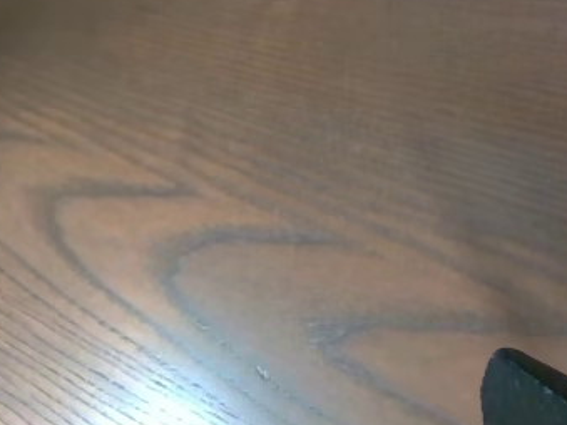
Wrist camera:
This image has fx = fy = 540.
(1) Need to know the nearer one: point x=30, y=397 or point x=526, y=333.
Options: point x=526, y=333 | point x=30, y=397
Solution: point x=526, y=333
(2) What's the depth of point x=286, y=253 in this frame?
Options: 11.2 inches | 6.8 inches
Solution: 11.2 inches
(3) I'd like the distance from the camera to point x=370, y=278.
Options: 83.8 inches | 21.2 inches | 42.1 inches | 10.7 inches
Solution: 10.7 inches
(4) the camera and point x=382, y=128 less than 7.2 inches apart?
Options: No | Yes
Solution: No
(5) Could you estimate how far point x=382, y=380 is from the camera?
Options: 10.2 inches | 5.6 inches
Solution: 10.2 inches
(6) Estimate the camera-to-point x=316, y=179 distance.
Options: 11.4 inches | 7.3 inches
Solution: 11.4 inches
